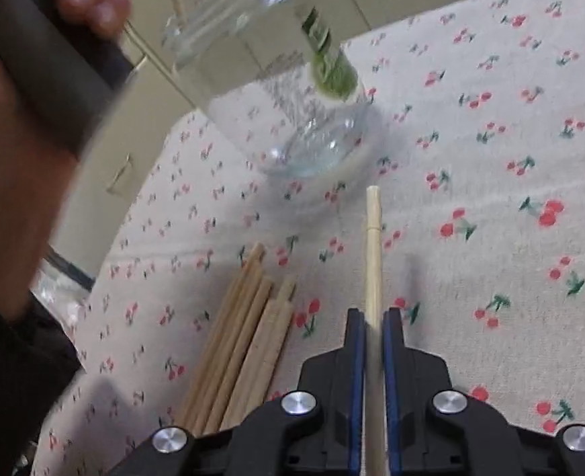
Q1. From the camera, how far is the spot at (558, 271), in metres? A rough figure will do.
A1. about 0.12 metres

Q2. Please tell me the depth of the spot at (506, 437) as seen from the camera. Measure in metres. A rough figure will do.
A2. about 0.06 metres

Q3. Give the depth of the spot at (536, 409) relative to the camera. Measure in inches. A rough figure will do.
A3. about 4 inches

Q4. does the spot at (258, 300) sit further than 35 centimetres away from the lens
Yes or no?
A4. no

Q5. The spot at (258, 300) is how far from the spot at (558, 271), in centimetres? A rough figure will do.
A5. about 14 centimetres

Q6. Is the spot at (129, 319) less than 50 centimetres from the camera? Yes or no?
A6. yes

